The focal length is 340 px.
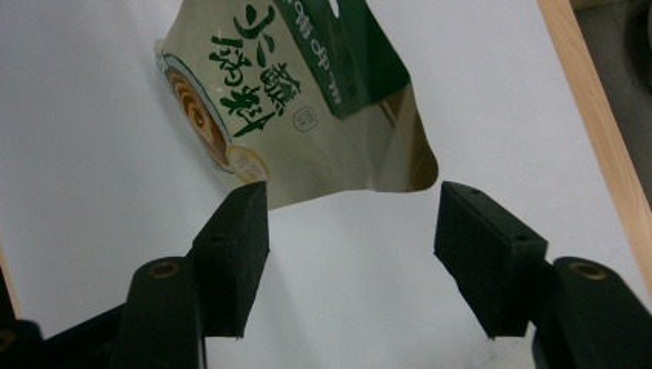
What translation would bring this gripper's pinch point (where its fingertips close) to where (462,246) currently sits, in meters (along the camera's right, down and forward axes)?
(0.027, 0.010, -0.024)

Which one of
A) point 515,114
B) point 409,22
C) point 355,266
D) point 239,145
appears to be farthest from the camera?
point 515,114

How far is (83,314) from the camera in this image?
19.4 cm

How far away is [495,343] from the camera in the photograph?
10.90 inches

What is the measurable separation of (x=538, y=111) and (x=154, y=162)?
1.156 feet

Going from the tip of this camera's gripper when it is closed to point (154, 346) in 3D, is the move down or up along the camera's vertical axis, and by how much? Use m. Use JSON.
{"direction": "down", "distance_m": 0.017}

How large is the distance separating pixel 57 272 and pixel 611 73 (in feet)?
5.95

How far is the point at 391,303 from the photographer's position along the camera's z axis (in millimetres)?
255

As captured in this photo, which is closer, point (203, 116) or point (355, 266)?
point (203, 116)

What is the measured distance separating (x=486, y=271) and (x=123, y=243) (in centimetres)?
20.8

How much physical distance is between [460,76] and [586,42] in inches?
57.14

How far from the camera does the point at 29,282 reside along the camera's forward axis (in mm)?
189

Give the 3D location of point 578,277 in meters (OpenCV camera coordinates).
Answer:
(0.049, 0.018, 0.063)

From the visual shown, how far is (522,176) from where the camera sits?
314mm

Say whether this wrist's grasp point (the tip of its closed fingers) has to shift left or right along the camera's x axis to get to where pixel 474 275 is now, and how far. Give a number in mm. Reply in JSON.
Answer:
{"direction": "right", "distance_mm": 29}

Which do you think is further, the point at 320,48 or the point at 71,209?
the point at 71,209

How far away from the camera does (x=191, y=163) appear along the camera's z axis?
22.6 centimetres

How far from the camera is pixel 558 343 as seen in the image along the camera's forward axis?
63 mm

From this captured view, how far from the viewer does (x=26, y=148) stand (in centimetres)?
19.8

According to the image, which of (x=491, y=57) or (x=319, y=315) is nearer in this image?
(x=319, y=315)

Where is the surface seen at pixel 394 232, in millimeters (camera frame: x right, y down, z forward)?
(55, 39, 265)

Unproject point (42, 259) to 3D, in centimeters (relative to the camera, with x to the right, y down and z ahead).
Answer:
(-16.4, 4.4, 19.2)

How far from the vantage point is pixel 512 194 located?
307 mm

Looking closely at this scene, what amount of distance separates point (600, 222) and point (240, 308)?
0.40m

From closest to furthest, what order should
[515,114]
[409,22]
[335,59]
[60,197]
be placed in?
[335,59] < [60,197] < [409,22] < [515,114]

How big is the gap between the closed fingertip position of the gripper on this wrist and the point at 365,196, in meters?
0.15

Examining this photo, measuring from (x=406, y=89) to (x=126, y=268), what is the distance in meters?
0.20
